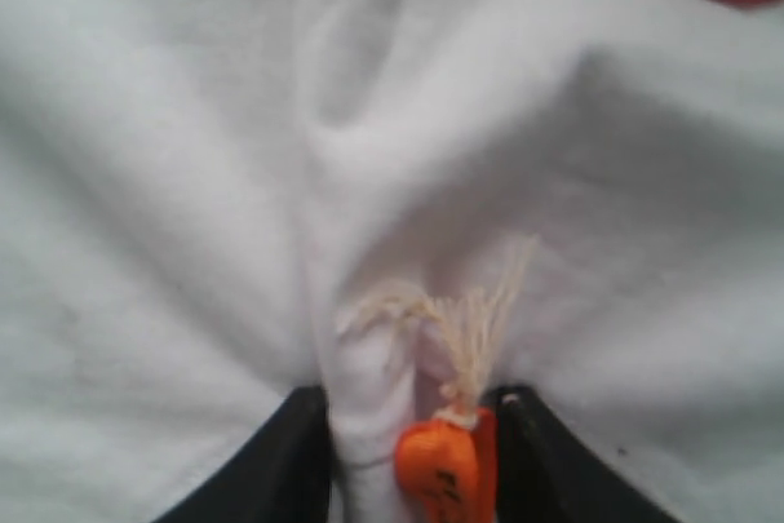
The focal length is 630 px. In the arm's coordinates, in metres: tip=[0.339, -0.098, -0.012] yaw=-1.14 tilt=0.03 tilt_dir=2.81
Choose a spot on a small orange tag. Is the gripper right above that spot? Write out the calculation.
Small orange tag: pixel (444, 493)
Spot straight below the gripper: (419, 435)
Error right in the image ≈ 0.005 m
Error up in the image ≈ 0.001 m
Image right, in the arm's axes = (cos(yaw), sin(yaw)) = (cos(-1.14), sin(-1.14)) = (0.418, -0.909)
Image up, in the arm's axes = (-sin(yaw), cos(yaw)) = (0.909, 0.418)
Move = error right * image right + error up * image up = 0.005 * (0.418, -0.909) + 0.001 * (0.909, 0.418) = (0.003, -0.004) m
New position = tip + move = (0.339, -0.098) + (0.003, -0.004) = (0.342, -0.102) m
Length of the move = sqrt(0.003^2 + (-0.004)^2) = 0.005 m
Lined up (within 0.02 m)? 0.005 < 0.02, so yes
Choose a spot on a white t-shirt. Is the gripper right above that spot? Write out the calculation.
White t-shirt: pixel (169, 216)
Spot straight below the gripper: (419, 435)
Error right in the image ≈ -0.042 m
Error up in the image ≈ 0.042 m
Image right, in the arm's axes = (cos(yaw), sin(yaw)) = (cos(-1.14), sin(-1.14)) = (0.418, -0.909)
Image up, in the arm's axes = (-sin(yaw), cos(yaw)) = (0.909, 0.418)
Move = error right * image right + error up * image up = -0.042 * (0.418, -0.909) + 0.042 * (0.909, 0.418) = (0.021, 0.056) m
New position = tip + move = (0.339, -0.098) + (0.021, 0.056) = (0.360, -0.042) m
Length of the move = sqrt(0.021^2 + 0.056^2) = 0.060 m
Lined up (within 0.02 m)? 0.060 >= 0.02, so no
